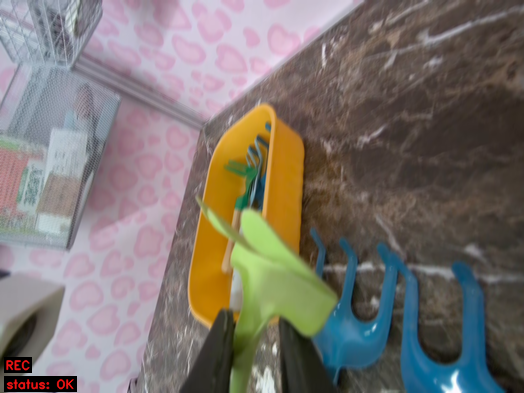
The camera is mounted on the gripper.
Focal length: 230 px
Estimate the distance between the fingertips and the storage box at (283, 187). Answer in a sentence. Measured at the fingertips, my distance to the storage box at (283, 187) is 16.0 cm.
